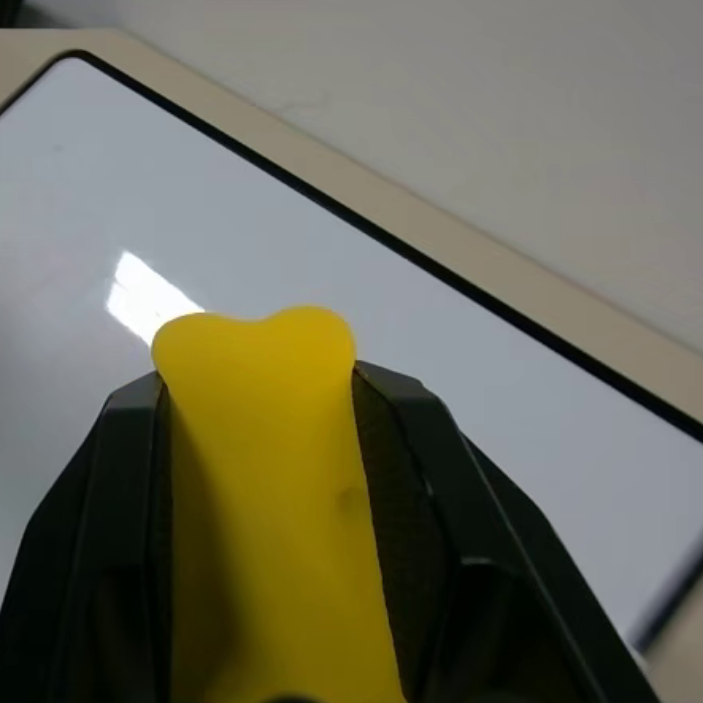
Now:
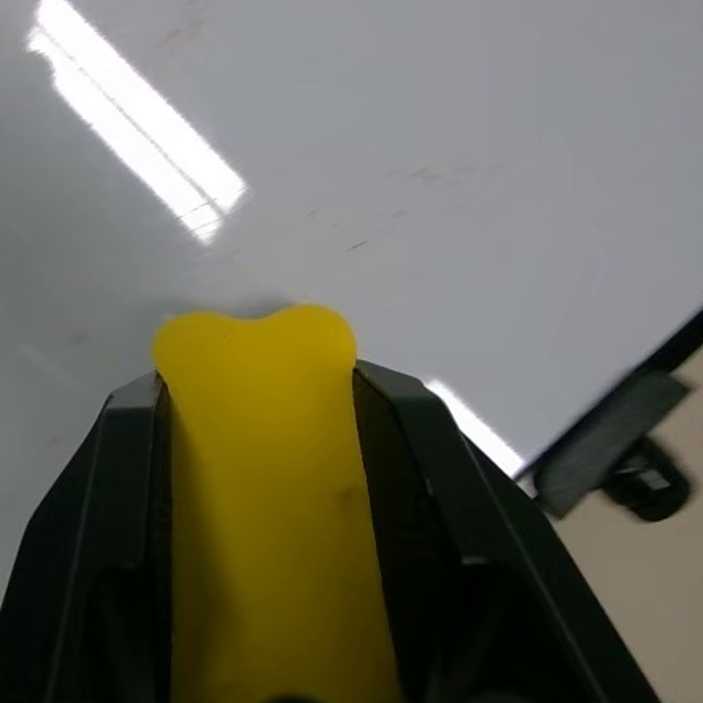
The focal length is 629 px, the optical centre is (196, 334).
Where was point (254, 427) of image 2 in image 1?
moved
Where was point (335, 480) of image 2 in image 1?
moved
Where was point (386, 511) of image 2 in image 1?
on the gripper
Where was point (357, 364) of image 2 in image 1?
on the gripper
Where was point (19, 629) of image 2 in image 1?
on the gripper
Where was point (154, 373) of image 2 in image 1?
on the gripper
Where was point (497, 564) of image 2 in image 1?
on the gripper
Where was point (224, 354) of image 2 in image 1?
moved
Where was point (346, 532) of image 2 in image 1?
moved
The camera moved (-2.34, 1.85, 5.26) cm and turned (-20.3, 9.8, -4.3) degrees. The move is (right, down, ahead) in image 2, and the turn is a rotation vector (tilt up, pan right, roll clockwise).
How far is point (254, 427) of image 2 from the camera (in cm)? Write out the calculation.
Match in image 1: it moved, so can't triangulate
Depth ≈ 9.0 cm
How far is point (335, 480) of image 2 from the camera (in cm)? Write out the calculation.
Match in image 1: it moved, so can't triangulate
Depth ≈ 8.6 cm
